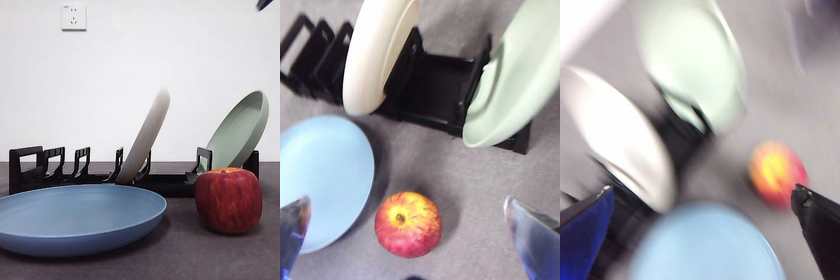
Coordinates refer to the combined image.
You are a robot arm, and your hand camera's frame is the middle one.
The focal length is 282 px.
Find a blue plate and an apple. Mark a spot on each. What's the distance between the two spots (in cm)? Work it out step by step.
Blue plate: pixel (311, 179), depth ≈ 42.5 cm
Apple: pixel (408, 223), depth ≈ 29.4 cm
Offset across the image ≈ 14.9 cm
Depth offset = 42.5 − 29.4 = 13.1 cm
Total distance = √(offset across the image² + depth offset²) = √(14.9² + 13.1²) = 19.8 cm
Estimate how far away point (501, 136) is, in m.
0.244
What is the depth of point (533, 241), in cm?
11.0
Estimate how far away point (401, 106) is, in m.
0.410
